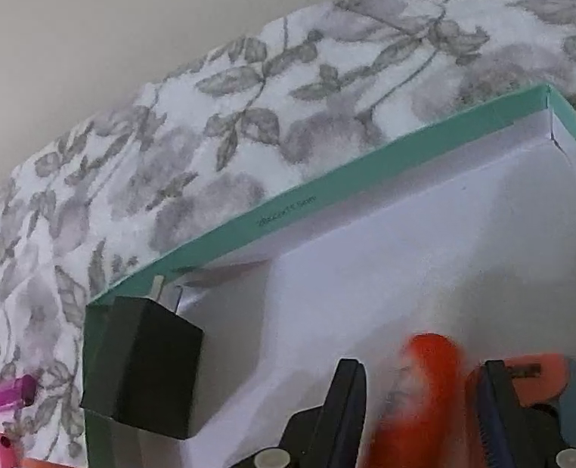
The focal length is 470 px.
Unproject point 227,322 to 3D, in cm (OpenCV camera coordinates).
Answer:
(-2.7, 3.8, 20.0)

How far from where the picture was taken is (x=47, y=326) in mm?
277

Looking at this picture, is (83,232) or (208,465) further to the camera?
(83,232)

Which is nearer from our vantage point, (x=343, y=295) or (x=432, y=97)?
(x=343, y=295)

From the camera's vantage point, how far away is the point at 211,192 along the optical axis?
0.807 feet

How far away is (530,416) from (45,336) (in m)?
0.288

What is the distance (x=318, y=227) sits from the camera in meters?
0.193

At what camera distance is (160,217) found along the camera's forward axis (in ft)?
0.839

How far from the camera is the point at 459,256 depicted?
16.2 cm

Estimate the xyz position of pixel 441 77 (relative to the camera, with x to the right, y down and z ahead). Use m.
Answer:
(0.072, -0.077, 0.209)

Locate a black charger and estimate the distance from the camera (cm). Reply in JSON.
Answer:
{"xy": [143, 384], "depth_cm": 17.0}

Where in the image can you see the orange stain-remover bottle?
(415,422)

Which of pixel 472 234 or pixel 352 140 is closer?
pixel 472 234

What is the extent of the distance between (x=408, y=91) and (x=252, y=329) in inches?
5.23

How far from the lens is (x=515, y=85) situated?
187mm

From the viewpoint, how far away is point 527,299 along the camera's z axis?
142mm

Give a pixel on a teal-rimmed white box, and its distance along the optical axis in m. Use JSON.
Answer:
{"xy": [332, 210], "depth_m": 0.188}

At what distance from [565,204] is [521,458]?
0.371 feet

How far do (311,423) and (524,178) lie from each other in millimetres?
127

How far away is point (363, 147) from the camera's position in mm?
210
